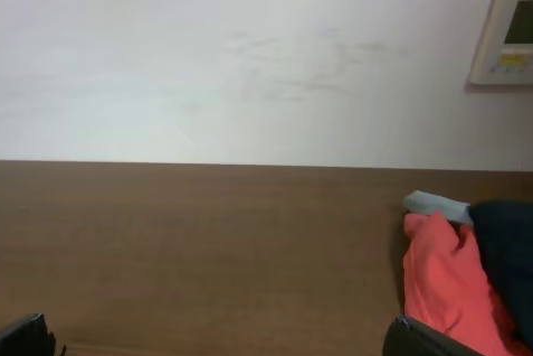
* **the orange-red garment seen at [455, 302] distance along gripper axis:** 17.0 cm
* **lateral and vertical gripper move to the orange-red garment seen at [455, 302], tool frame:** 20.0 cm to the right; 13.3 cm down
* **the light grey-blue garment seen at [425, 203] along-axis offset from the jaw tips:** 32.2 cm
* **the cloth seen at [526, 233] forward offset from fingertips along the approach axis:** 22.5 cm
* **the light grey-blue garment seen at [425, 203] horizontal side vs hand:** Right
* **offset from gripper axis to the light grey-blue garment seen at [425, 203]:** 24.7 cm to the right; 11.1 cm down
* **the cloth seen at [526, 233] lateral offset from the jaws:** 29.0 cm to the right
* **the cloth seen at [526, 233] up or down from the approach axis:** Down
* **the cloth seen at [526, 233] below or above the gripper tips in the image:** Above
